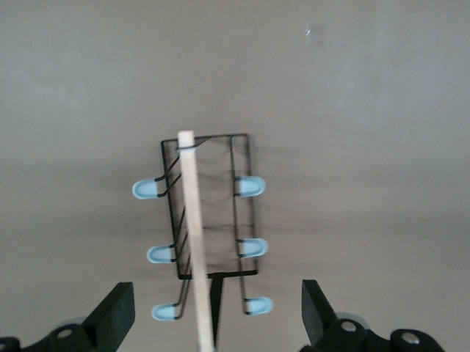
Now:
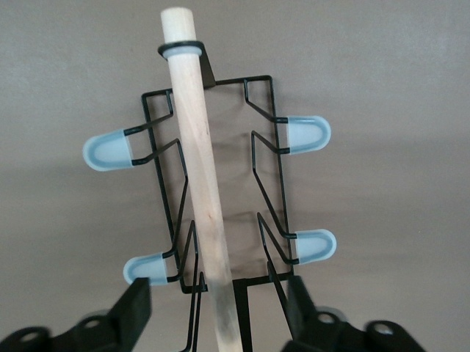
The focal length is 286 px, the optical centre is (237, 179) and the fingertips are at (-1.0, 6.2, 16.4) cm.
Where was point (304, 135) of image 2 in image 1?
[248, 187]
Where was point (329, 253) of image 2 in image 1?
[261, 252]
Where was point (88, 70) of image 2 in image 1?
[126, 122]
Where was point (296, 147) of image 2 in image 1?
[244, 193]
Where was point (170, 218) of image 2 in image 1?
[174, 224]
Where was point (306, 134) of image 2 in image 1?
[249, 186]
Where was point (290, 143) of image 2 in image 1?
[240, 191]
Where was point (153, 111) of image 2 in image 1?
[168, 152]
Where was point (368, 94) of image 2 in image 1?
[315, 149]
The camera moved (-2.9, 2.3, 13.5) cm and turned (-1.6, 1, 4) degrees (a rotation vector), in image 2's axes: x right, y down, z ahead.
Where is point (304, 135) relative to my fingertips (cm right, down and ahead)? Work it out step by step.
In image 1: (248, 187)
Lens distortion: small
Without the rotation = (248, 187) rotated by (1.6, -1, -4) degrees = (243, 178)
Disparity in x = 243 - 304 = -61 px
Pixels from centre = 243 - 237 = 6 px
Depth = (focal length * move right - pixels from centre * move ahead) / disparity = (286 * (-2.9) - 6 * 13.5) / (-61) = (-829.4 - 81) / (-61) = -910.4 / (-61) = 14.9 cm
Right of the camera = (x - centre x) * depth / focal length = (304 - 237) * 14.9 / 286 = 3.5 cm
Down from the camera = (y - centre y) * depth / focal length = (135 - 179) * 14.9 / 286 = -2.3 cm
Offset = (right, down, depth) - fingertips = (3.5, -2.3, 14.9) - (-1.0, 6.2, 16.4) = (4.5, -8.5, -1.5) cm
Between the fingers? no
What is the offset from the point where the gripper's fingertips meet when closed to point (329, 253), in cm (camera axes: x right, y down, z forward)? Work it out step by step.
In image 1: (261, 252)
Lens distortion: small
Without the rotation = (261, 252) rotated by (1.6, -1, -4) degrees = (261, 242)
Disparity in x = 261 - 329 = -68 px
Pixels from centre = 261 - 237 = 24 px
Depth = (focal length * move right - pixels from centre * move ahead) / disparity = (286 * (-2.9) - 24 * 13.5) / (-68) = (-829.4 - 324) / (-68) = -1153.4 / (-68) = 17.0 cm
Right of the camera = (x - centre x) * depth / focal length = (329 - 237) * 17.0 / 286 = 5.5 cm
Down from the camera = (y - centre y) * depth / focal length = (253 - 179) * 17.0 / 286 = 4.4 cm
Offset = (right, down, depth) - fingertips = (5.5, 4.4, 17.0) - (-1.0, 6.2, 16.4) = (6.5, -1.8, 0.6) cm
Between the fingers? no
